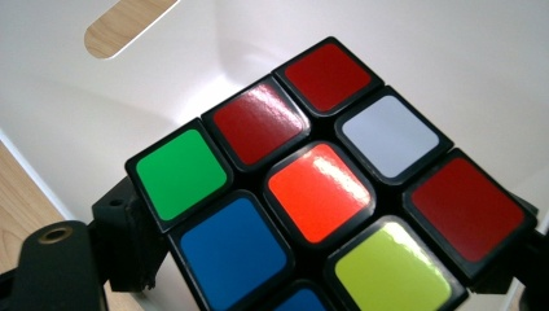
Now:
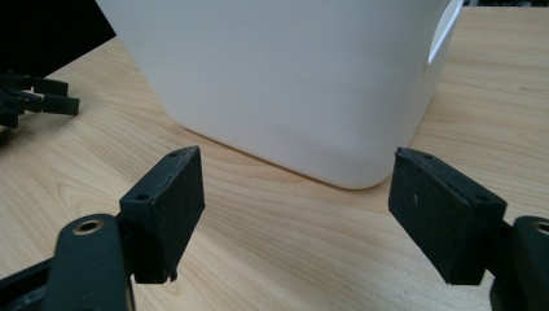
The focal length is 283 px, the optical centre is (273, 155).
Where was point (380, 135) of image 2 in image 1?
out of view
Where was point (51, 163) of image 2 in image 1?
out of view
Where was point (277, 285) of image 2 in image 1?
out of view
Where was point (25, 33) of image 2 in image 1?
out of view
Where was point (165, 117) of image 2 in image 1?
hidden
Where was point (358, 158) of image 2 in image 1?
out of view
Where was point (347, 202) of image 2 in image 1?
out of view
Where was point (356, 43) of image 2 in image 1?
out of view
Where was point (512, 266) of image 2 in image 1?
on the gripper
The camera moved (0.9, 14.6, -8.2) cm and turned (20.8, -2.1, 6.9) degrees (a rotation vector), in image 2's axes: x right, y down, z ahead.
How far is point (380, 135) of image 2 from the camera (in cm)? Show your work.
Same point in image 1: out of view, so can't triangulate
Depth by eye ≈ 16.1 cm
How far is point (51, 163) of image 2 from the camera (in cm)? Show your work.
Same point in image 1: out of view, so can't triangulate
Depth by eye ≈ 32.2 cm
